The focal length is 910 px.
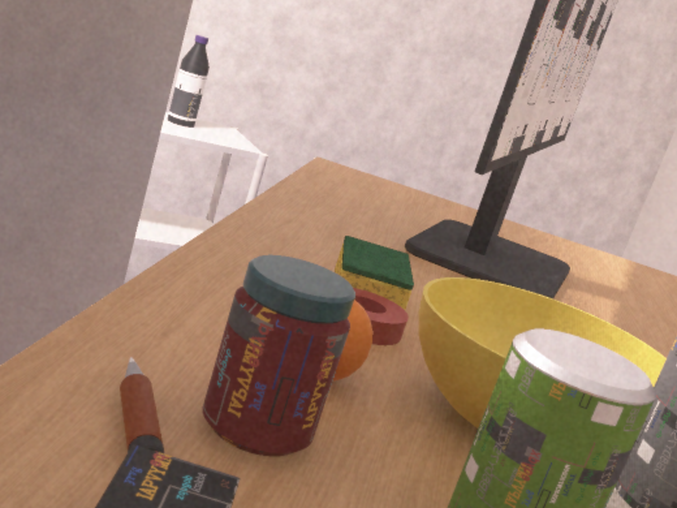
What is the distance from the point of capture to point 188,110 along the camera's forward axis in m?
2.043

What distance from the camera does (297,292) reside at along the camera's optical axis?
46.0 centimetres

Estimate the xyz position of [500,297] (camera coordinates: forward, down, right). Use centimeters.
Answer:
(69.9, 3.3, 12.4)

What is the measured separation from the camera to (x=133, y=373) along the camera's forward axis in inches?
19.72

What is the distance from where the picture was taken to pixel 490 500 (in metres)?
0.409

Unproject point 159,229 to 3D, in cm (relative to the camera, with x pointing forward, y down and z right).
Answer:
(209.1, -5.6, -41.4)

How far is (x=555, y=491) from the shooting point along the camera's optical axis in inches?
15.59

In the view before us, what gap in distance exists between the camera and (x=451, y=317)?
678 millimetres

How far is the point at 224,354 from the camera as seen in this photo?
1.588 ft

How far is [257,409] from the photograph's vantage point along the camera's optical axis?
475mm

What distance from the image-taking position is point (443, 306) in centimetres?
67.0

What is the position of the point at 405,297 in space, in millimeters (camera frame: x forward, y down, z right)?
(760, 37, 56)
